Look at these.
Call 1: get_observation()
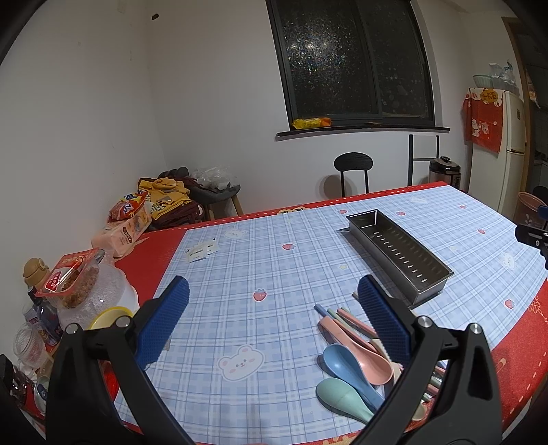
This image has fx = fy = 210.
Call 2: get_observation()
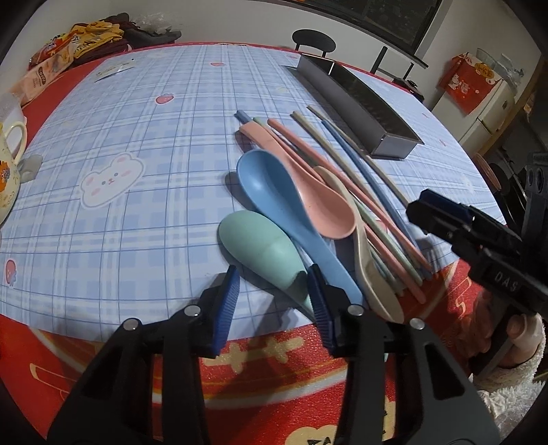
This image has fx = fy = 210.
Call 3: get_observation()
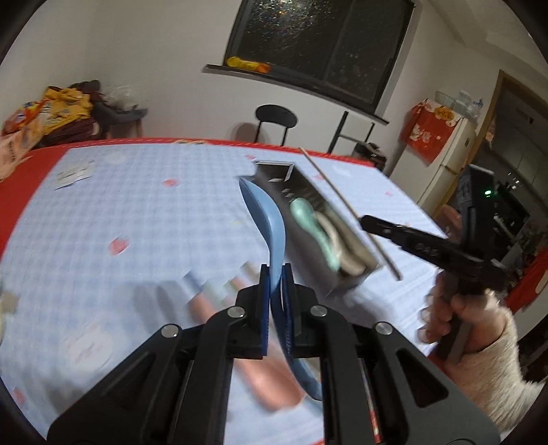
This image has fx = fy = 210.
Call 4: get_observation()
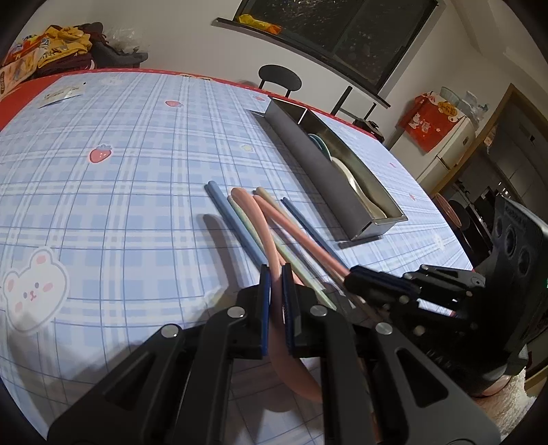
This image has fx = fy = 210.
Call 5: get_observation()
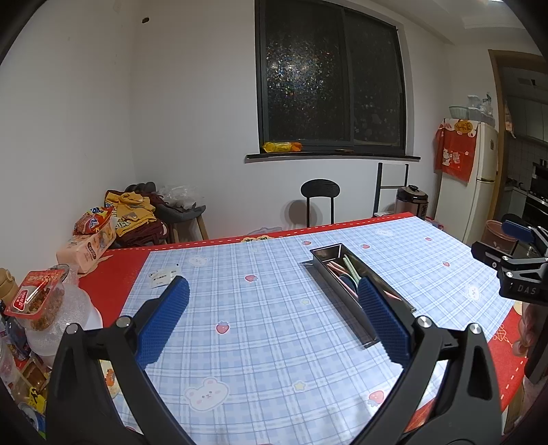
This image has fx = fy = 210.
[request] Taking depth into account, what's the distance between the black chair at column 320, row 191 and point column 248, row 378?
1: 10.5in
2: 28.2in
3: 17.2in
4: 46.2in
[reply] 4
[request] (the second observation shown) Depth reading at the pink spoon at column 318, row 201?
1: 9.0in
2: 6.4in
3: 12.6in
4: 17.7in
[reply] 2
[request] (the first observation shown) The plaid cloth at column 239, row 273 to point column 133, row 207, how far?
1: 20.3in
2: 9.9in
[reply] 1
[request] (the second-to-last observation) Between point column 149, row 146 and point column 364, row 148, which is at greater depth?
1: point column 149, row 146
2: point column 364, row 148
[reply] 2
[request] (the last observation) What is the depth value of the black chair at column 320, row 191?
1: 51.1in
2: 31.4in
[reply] 1
